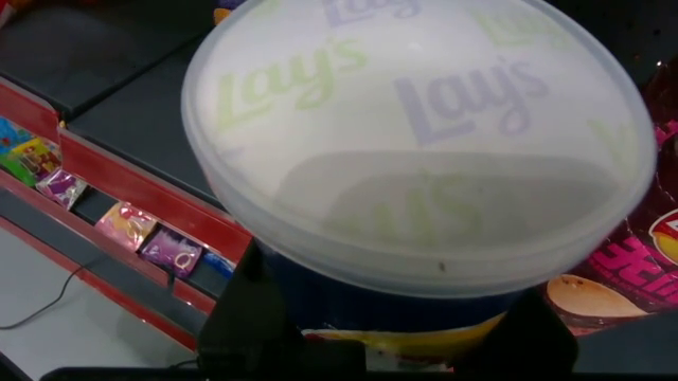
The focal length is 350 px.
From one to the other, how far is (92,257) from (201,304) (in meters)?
0.61

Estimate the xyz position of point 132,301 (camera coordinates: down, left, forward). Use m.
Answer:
(0.306, 0.591, 1.005)

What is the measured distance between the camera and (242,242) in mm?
299

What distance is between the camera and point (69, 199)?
730mm

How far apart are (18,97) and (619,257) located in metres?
0.52

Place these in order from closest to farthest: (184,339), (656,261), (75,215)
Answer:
(656,261) < (75,215) < (184,339)

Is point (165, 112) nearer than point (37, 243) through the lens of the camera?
Yes

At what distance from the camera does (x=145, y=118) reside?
0.36m

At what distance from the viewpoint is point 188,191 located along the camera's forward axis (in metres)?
0.31

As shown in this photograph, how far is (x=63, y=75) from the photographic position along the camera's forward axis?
38.0cm

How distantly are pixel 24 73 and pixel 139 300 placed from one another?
0.80 metres

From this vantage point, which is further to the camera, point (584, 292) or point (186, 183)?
point (186, 183)

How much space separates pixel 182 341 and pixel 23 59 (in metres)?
0.84

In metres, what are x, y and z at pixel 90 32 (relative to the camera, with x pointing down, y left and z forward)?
(-0.202, 0.307, 0.431)

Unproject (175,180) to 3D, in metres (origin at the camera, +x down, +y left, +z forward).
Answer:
(-0.013, 0.147, 0.315)

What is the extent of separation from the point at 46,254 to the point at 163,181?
1077mm

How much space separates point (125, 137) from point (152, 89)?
77mm

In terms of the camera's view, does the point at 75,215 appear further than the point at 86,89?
Yes

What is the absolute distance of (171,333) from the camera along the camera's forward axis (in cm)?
100.2

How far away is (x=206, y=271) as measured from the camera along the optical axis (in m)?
0.68

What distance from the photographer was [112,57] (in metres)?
0.41

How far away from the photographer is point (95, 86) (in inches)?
14.86

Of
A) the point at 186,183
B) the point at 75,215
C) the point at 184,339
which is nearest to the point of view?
the point at 186,183
